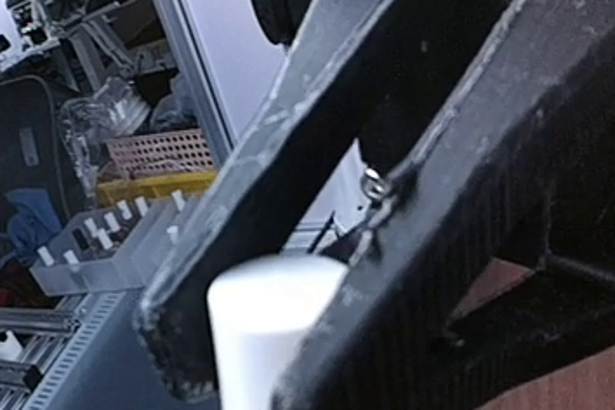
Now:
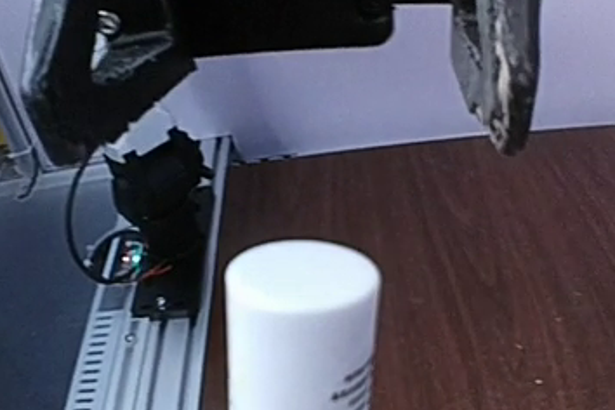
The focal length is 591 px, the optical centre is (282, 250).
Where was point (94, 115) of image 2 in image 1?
moved
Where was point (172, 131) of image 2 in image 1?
hidden
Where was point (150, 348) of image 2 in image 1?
out of view
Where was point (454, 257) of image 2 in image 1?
out of view
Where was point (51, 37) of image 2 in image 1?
moved
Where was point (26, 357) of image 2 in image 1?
out of view
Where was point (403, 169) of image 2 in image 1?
out of view
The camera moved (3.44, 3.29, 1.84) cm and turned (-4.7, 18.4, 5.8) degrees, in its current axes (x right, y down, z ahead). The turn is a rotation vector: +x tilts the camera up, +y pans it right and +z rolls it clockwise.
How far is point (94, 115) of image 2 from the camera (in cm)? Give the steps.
In image 1: it moved, so can't triangulate
Depth: about 8.8 cm
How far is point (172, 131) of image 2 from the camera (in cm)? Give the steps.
In image 1: hidden, so can't triangulate
Depth: about 53.4 cm
